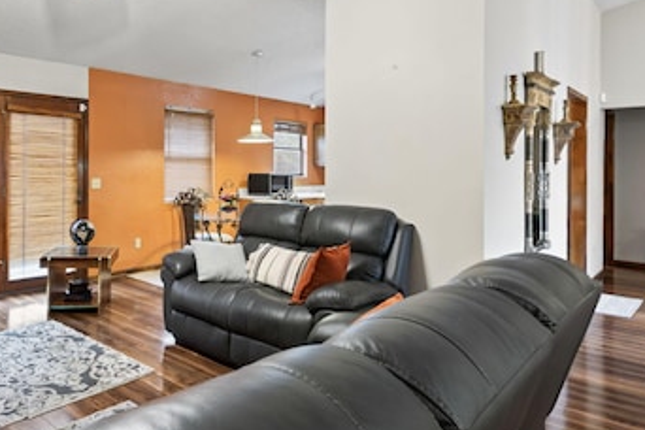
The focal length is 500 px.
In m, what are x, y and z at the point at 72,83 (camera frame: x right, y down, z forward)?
(-2.87, -1.50, 5.12)

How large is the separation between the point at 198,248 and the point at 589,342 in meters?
3.05

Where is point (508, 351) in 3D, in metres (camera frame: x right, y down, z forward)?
(0.34, 0.26, 1.09)

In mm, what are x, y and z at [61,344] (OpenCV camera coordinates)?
(-1931, 957, 3442)

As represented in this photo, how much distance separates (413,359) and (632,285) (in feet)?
21.5

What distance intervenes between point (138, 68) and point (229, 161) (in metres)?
2.16

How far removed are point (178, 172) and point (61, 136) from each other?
5.86 feet

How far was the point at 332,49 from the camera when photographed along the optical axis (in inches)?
149

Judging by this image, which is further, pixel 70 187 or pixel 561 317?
pixel 70 187

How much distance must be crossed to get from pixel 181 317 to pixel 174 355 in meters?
0.26

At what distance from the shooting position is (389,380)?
794mm

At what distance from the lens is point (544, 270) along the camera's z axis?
1.59m

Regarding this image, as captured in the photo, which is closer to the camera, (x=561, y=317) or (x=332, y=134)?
(x=561, y=317)

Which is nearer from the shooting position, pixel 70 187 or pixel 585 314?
pixel 585 314

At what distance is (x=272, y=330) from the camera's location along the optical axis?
3037 millimetres

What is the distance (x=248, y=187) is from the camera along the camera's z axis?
708 cm

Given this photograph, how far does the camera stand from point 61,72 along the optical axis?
4.99 m

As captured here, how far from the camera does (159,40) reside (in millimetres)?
4875

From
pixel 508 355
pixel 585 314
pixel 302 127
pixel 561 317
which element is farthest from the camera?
pixel 302 127

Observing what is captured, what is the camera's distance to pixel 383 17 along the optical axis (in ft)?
11.3

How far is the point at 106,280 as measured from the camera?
4.47m

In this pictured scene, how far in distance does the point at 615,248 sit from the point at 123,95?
6.87m

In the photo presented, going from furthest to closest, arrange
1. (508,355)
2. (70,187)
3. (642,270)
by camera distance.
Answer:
(642,270)
(70,187)
(508,355)
